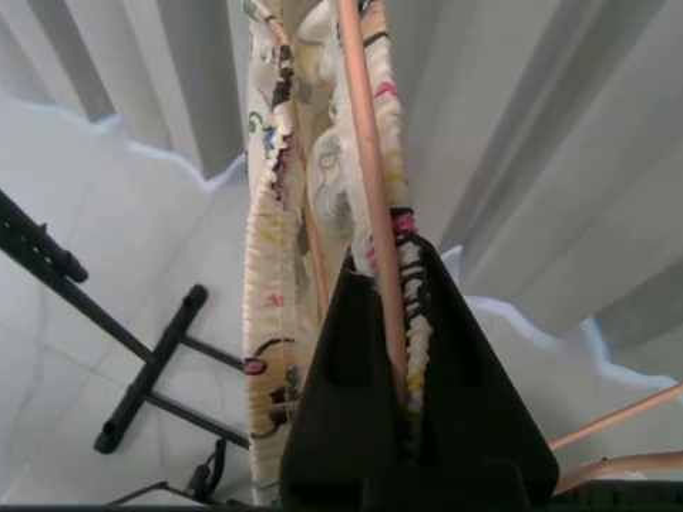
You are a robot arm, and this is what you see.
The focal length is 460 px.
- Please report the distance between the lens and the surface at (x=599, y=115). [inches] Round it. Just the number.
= 24
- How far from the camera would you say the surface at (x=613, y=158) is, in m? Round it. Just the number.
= 0.66
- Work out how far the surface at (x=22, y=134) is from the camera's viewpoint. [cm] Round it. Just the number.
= 125
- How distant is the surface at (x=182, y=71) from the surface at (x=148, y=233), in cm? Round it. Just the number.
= 43
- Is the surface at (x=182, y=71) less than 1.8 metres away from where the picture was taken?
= yes
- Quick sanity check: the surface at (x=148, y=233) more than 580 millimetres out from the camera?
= yes
